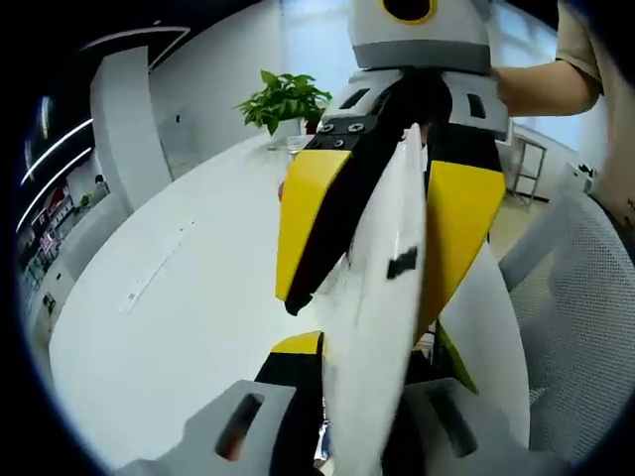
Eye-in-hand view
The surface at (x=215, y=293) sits 24.3 cm from the camera.
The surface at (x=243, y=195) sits 47.1 cm from the camera.
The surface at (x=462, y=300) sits 20.5 cm from the camera.
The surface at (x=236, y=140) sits 210.7 cm from the camera.
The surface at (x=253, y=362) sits 17.2 cm from the camera.
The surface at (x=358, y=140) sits 6.2 cm from the camera.
